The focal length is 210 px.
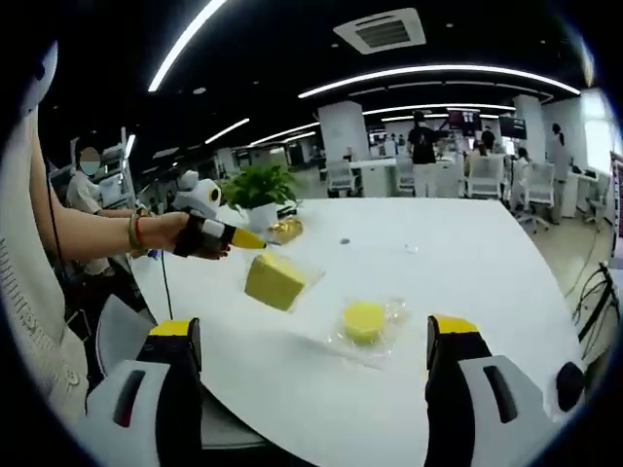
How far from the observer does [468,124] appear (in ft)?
7.279

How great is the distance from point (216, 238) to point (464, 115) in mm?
3644

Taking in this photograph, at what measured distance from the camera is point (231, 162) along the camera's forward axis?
18.386 feet

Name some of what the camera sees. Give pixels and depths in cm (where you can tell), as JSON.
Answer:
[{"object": "white chair", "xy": [117, 321]}, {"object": "white table", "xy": [467, 263], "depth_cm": 43.0}, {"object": "round yellow block", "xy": [363, 319], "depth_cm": 32.4}, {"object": "potted plant", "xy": [258, 190], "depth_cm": 88.4}, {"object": "yellow rectangular silicone block", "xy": [274, 280], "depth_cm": 29.0}]

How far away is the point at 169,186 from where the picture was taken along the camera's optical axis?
508.5 centimetres

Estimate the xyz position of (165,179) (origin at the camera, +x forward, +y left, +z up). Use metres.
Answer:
(4.978, 4.509, 1.566)

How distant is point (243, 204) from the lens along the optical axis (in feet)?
3.024

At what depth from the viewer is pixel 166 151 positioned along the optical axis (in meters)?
4.640

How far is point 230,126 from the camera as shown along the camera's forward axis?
4991 millimetres

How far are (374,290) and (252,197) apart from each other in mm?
678

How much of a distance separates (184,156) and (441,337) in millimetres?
6830

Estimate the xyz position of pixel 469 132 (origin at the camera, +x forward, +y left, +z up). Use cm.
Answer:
(227.9, -247.9, 155.3)

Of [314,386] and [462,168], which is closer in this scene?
[314,386]

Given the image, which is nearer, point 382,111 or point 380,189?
point 380,189

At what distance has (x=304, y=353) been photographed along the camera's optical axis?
1.039ft

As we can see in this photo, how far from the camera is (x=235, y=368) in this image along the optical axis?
29.4 centimetres

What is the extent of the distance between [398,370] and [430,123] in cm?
655.5

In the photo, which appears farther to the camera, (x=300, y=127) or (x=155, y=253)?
(x=300, y=127)
